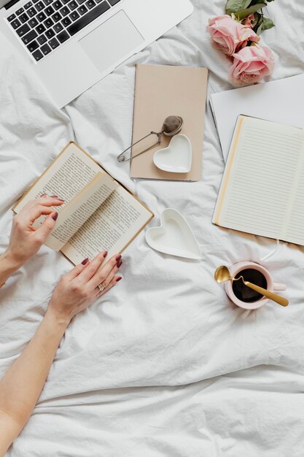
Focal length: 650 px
Sanity check: how long is the gold teaspoon really, in centimetres?
Answer: 14.5 cm
The gold teaspoon located at column 227, row 277 to the small white ceramic dish located at column 173, row 236, how far, in centimetres?
Answer: 13.3 cm
Measure the width of the open book located at column 87, row 207 from the image. Report lengths in centimetres.
Answer: 20.7 cm
How wide is the small white ceramic dish located at column 173, row 236 from the gripper's point of view, in centimetres?
Answer: 9.8 cm
How far should the jaws open to grab the pink ceramic mug, in centimetres?
Answer: 8.5 cm
In the actual world, the open book located at column 87, row 207 is how far from the pink ceramic mug located at column 259, row 269, in centimetres?
Answer: 33.1 cm
